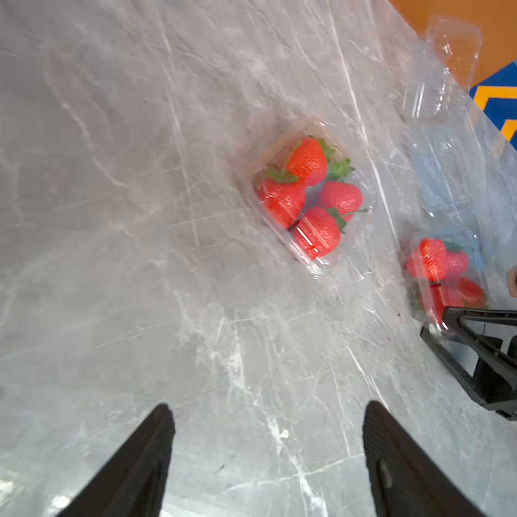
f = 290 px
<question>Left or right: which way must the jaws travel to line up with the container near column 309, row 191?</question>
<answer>right</answer>
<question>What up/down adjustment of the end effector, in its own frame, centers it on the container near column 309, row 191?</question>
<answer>up by 2.5 cm</answer>
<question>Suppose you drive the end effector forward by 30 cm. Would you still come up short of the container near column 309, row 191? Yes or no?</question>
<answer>no</answer>
